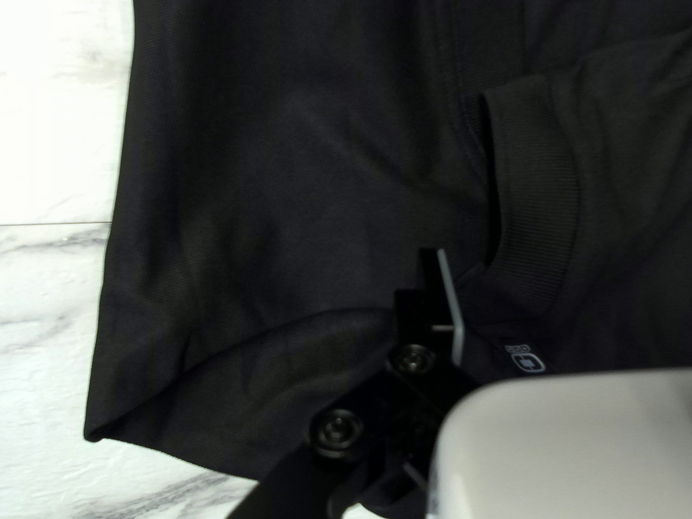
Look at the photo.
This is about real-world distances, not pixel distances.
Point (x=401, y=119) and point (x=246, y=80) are 0.05 m apart.
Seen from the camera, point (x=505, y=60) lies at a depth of 0.19 m.
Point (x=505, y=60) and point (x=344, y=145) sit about 0.07 m from each other.
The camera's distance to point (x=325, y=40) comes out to 0.17 m.
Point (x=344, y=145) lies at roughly 0.18 m from the camera.
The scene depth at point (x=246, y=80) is 0.17 m.
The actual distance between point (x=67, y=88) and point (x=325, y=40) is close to 0.09 m.
